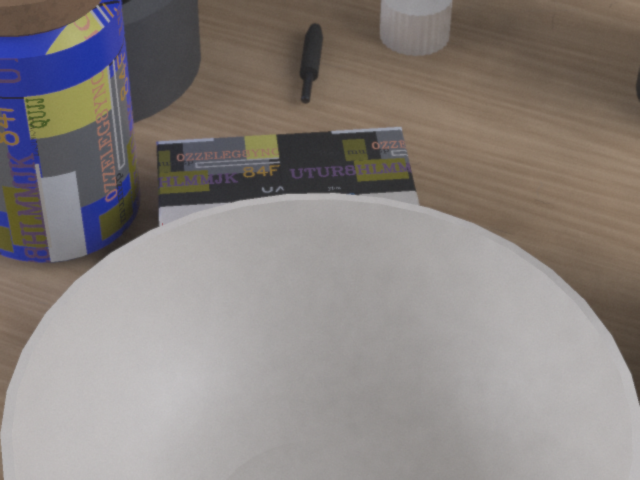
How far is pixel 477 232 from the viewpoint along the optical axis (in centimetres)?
44.8

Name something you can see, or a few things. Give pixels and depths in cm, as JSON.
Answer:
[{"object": "plug", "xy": [310, 60], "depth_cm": 60.5}]

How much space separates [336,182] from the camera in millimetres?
518

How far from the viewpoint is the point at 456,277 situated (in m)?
0.460

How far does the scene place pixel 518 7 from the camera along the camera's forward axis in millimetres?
650

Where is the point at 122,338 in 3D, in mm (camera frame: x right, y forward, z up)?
(-61, 449, -31)

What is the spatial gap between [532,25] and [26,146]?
257mm

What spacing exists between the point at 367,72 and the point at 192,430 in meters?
0.212

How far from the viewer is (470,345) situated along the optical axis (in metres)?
0.461

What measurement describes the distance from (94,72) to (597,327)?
0.183m

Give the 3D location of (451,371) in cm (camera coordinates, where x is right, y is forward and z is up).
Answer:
(4.2, 46.4, -4.2)

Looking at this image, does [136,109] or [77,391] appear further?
[136,109]

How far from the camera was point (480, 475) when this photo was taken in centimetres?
44.7

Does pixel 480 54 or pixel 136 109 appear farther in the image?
pixel 480 54

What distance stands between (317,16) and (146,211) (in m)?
0.145

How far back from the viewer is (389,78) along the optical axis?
0.610 metres

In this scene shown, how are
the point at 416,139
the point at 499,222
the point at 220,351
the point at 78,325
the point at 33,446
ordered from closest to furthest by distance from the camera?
the point at 33,446, the point at 78,325, the point at 220,351, the point at 499,222, the point at 416,139

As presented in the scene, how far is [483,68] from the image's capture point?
0.616 metres
